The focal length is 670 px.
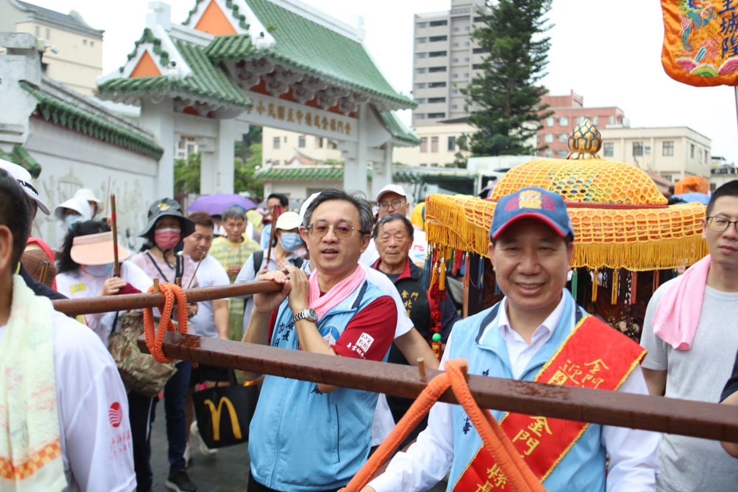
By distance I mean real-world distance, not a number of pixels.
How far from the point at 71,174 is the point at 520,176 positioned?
240 inches

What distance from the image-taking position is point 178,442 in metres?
4.23

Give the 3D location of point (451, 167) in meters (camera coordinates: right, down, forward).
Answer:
(3.81, -3.62, 30.78)

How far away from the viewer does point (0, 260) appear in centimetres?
131

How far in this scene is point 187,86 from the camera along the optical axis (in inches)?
381

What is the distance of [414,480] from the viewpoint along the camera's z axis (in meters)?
1.68

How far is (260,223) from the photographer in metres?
8.96

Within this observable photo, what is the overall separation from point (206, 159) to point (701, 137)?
180 feet

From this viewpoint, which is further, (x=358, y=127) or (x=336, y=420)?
(x=358, y=127)

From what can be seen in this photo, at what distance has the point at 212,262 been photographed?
4437mm

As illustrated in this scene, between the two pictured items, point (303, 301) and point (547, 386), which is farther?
point (303, 301)

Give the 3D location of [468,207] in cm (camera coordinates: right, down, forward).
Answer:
(44, -17, 292)

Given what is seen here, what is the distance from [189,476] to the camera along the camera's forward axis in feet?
14.8

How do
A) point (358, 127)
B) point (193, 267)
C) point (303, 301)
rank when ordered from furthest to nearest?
point (358, 127)
point (193, 267)
point (303, 301)

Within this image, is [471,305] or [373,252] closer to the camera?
[471,305]

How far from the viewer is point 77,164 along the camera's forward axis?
7.78 metres

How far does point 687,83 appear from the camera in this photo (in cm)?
343

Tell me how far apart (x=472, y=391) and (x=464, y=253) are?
6.34ft

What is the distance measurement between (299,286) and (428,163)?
174 feet

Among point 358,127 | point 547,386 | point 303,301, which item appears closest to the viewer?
point 547,386

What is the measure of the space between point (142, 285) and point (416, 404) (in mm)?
2603

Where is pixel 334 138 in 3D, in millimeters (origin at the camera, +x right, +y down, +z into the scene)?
(-752, -2331, 14460)

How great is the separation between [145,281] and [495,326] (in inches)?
93.4
